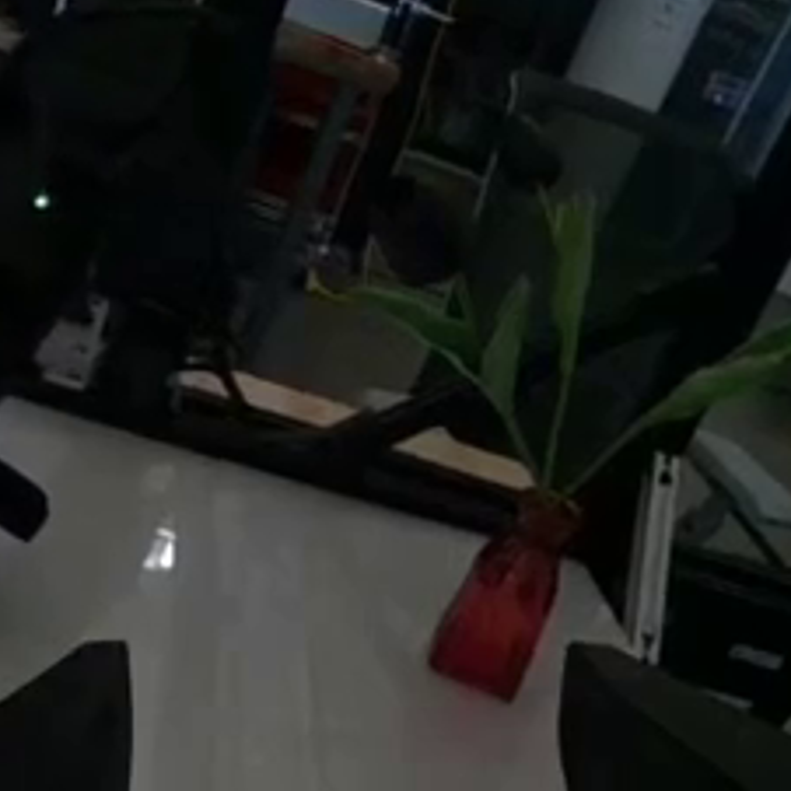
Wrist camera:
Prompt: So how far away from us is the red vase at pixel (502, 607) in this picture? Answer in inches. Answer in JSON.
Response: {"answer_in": 24.4}

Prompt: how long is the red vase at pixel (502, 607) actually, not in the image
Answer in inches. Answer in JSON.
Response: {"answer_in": 4.6}

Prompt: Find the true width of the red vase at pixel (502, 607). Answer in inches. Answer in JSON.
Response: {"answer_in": 1.9}

